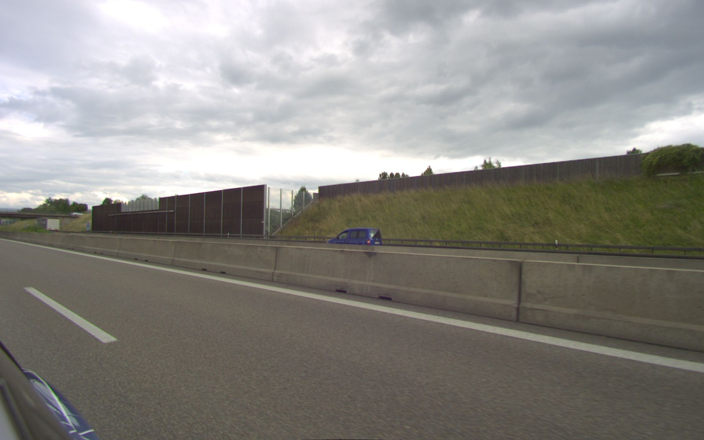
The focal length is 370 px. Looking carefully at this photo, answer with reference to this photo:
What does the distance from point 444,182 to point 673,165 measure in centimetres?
1914

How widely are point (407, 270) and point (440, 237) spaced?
27670 mm

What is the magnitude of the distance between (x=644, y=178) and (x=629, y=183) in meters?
1.04

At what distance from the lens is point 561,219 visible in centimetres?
2875

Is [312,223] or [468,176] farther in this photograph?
[312,223]

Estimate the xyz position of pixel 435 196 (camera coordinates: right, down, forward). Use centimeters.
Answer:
(974, -241, 4031)

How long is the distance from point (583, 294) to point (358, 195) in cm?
4379

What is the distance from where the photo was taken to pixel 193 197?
5738 centimetres

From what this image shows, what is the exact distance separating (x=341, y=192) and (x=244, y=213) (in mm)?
13504

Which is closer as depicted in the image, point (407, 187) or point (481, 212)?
point (481, 212)

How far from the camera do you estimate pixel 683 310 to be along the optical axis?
427cm

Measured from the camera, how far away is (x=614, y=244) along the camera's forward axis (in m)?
24.2

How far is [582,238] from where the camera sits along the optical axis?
2612 cm

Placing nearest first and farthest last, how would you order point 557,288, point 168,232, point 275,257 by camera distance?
point 557,288 < point 275,257 < point 168,232

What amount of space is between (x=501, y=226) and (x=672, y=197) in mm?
11384

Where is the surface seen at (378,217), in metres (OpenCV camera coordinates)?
(3.59, -0.07, 41.25)

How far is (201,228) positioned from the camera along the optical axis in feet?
180

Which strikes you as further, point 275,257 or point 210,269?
point 210,269

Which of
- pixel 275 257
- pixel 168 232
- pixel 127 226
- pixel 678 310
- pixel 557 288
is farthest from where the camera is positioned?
pixel 127 226

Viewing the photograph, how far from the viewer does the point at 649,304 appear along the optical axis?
14.6 feet

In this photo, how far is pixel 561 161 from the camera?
33.5 meters

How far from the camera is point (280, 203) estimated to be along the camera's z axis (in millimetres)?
49328

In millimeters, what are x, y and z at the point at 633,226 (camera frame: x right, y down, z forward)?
(19622, 523, 25071)
